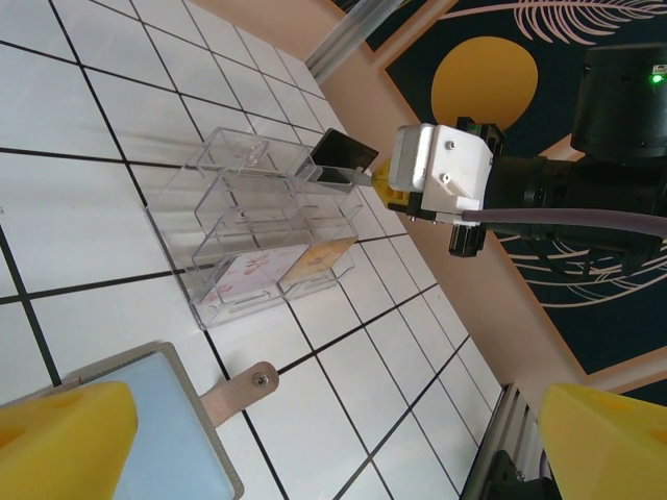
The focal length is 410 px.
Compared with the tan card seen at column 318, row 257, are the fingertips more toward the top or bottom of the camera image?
Bottom.
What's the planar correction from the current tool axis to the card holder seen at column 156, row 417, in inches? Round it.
4 in to the left and 4 in down.
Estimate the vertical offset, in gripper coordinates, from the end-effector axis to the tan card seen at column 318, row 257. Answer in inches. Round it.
4 in down.
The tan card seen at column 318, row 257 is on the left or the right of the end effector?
Left.
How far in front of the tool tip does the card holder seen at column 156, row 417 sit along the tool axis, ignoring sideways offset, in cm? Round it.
Approximately 9 cm.
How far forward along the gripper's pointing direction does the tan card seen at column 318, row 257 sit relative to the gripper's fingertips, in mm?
Approximately 278 mm.
